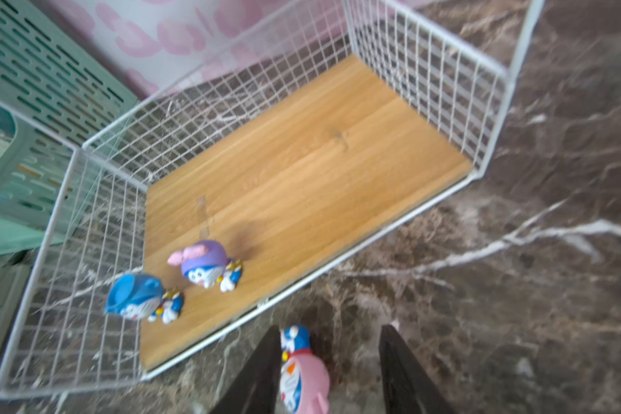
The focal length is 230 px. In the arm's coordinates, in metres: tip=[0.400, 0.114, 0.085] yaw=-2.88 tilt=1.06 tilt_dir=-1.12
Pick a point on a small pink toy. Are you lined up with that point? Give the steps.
Small pink toy: at (206, 266)
Spot straight below the gripper: (363, 349)
Offset right in the image: about -0.093 m
Offset up in the image: about 0.043 m
Image right, in the arm's axes = (cos(yaw), sin(yaw)) = (cos(-2.88), sin(-2.88)) = (-0.966, -0.259)
Image up, in the arm's axes = (-sin(yaw), cos(yaw)) = (0.259, -0.966)
Move = offset right * image right + offset up * image up = -0.093 * (-0.966, -0.259) + 0.043 * (0.259, -0.966) = (0.101, -0.017) m
Goal = tip + move = (0.400, 0.114) + (0.101, -0.017) = (0.501, 0.097) m
Distance to move = sqrt(0.101^2 + (-0.017)^2) = 0.102 m
Lined up (within 0.02 m)? 0.102 >= 0.02, so no
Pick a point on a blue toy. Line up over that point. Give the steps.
Blue toy: at (139, 298)
Spot straight below the gripper: (363, 349)
Offset right in the image: about -0.143 m
Offset up in the image: about 0.026 m
Image right, in the arm's axes = (cos(yaw), sin(yaw)) = (cos(-2.88), sin(-2.88)) = (-0.966, -0.259)
Image up, in the arm's axes = (-sin(yaw), cos(yaw)) = (0.259, -0.966)
Move = offset right * image right + offset up * image up = -0.143 * (-0.966, -0.259) + 0.026 * (0.259, -0.966) = (0.145, 0.012) m
Goal = tip + move = (0.400, 0.114) + (0.145, 0.012) = (0.545, 0.126) m
Distance to move = sqrt(0.145^2 + 0.012^2) = 0.145 m
Lined up before moving (within 0.02 m)? 0.145 >= 0.02, so no
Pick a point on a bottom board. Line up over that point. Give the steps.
Bottom board: at (339, 160)
Spot straight below the gripper: (363, 349)
Offset right in the image: about -0.009 m
Offset up in the image: about 0.135 m
Image right, in the arm's axes = (cos(yaw), sin(yaw)) = (cos(-2.88), sin(-2.88)) = (-0.966, -0.259)
Image up, in the arm's axes = (-sin(yaw), cos(yaw)) = (0.259, -0.966)
Move = offset right * image right + offset up * image up = -0.009 * (-0.966, -0.259) + 0.135 * (0.259, -0.966) = (0.044, -0.128) m
Goal = tip + move = (0.400, 0.114) + (0.044, -0.128) = (0.444, -0.014) m
Distance to move = sqrt(0.044^2 + (-0.128)^2) = 0.135 m
Lined up before moving (within 0.02 m)? 0.135 >= 0.02, so no
